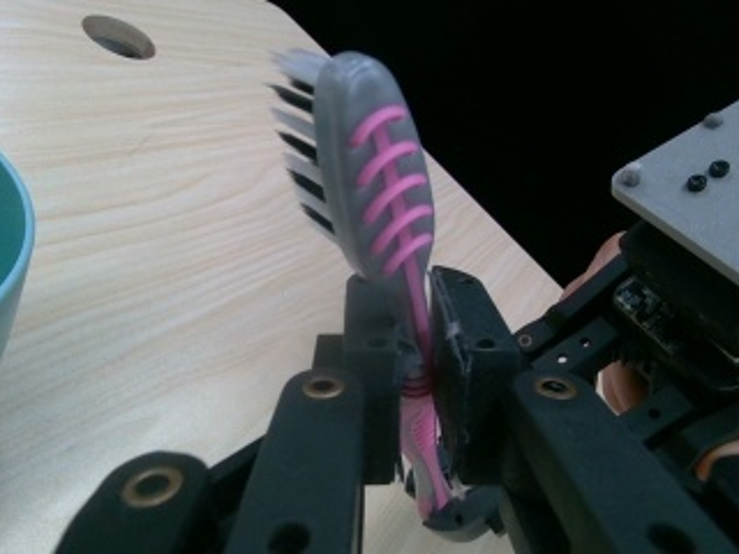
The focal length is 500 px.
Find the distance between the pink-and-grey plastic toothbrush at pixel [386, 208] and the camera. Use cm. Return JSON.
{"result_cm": 9.0}
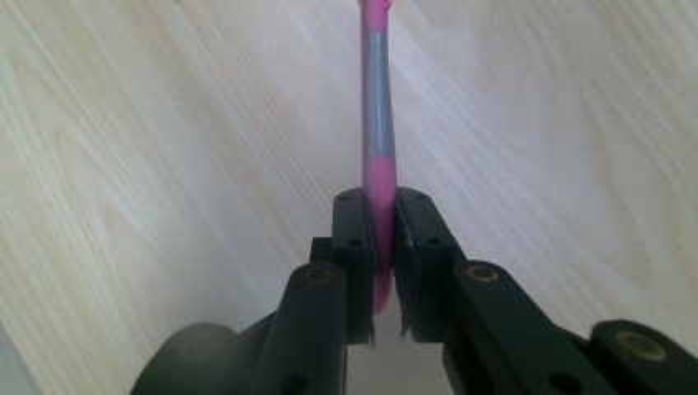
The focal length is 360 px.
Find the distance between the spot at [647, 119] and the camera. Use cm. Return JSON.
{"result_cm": 13.5}
